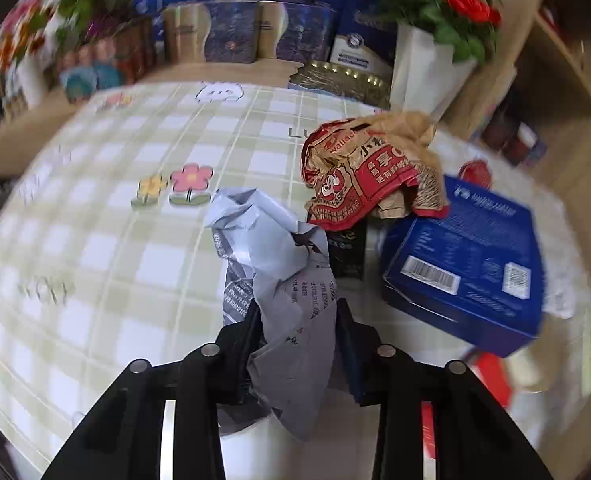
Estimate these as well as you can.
In camera coordinates, point column 299, row 196 has a depth of 21.5cm.
A string stretched from point column 431, row 380 to point column 387, row 265 would measure 9.0cm.
Point column 299, row 101 is farther from the camera than point column 447, row 235 by 15.4cm.
The camera is separated from point column 88, row 189 by 18.4cm.
